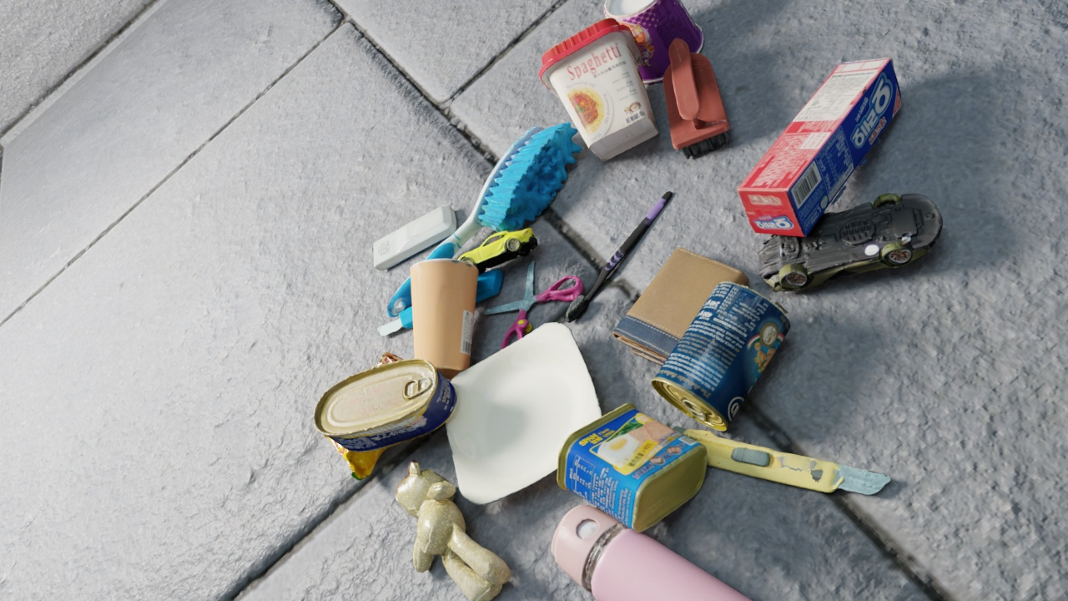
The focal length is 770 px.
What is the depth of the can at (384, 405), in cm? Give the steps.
Edges: (316, 428), (451, 384)
True size parallel to the image plane: about 14.9 cm
Size in pixels = sqrt((451 - 316)^2 + (428 - 384)^2) = 142 px
Depth = focal length * true size / size in pixels = 770 * 14.9 / 142 = 80.8 cm
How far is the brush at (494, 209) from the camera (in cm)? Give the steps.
Edges: (546, 128), (397, 315)
True size parallel to the image plane: about 29.7 cm
Size in pixels = sqrt((546 - 397)^2 + (315 - 128)^2) = 239 px
Depth = focal length * true size / size in pixels = 770 * 29.7 / 239 = 95.7 cm
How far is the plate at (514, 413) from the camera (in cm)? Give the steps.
Edges: (452, 459), (591, 378)
True size parallel to the image plane: about 16.1 cm
Size in pixels = sqrt((591 - 452)^2 + (459 - 378)^2) = 161 px
Depth = focal length * true size / size in pixels = 770 * 16.1 / 161 = 77.0 cm
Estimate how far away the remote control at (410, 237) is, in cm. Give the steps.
Edges: (372, 260), (455, 215)
True size parallel to the image plane: about 12.6 cm
Size in pixels = sqrt((455 - 372)^2 + (260 - 215)^2) = 94 px
Depth = focal length * true size / size in pixels = 770 * 12.6 / 94 = 103.2 cm
